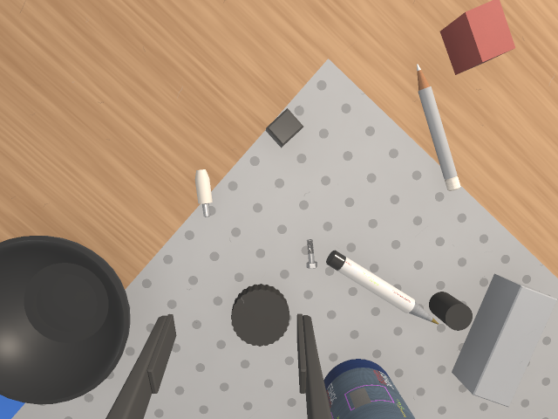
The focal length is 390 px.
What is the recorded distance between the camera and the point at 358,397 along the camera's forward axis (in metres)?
0.280

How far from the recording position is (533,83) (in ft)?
1.036

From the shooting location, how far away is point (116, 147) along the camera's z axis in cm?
30.5

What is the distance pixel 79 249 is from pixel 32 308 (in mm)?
88

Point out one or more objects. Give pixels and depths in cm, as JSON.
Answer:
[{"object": "cap", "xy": [260, 315], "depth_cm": 30.9}, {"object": "pen", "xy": [437, 133], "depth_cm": 30.6}, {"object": "bolt", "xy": [310, 256], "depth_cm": 31.5}, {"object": "block", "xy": [284, 127], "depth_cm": 28.4}, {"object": "bowl", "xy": [57, 319], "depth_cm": 31.3}, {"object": "plug", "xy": [203, 191], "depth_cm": 30.1}]

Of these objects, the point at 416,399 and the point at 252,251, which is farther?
the point at 416,399

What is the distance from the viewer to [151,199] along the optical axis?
0.310m

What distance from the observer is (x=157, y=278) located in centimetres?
31.7

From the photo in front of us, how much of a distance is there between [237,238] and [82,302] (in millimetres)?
134

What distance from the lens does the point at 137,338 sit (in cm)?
32.1

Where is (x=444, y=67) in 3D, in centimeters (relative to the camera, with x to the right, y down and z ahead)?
(13.2, -11.3, 31.1)

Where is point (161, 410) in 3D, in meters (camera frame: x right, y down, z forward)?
(-0.099, 0.170, 0.329)

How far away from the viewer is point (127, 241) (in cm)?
31.3

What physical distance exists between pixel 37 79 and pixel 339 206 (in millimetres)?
253

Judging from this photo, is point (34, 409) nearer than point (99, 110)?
No

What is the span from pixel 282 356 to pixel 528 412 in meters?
0.226

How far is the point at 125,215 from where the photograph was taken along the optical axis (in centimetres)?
31.1
